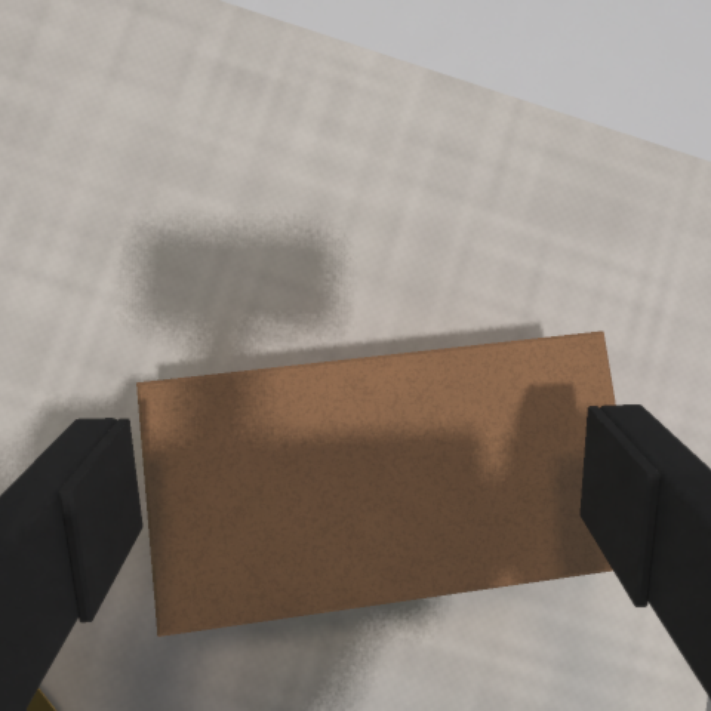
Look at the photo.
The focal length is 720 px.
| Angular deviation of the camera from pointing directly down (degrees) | 9 |
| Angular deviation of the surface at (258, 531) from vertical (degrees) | 90 |
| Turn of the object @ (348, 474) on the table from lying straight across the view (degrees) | 7 |
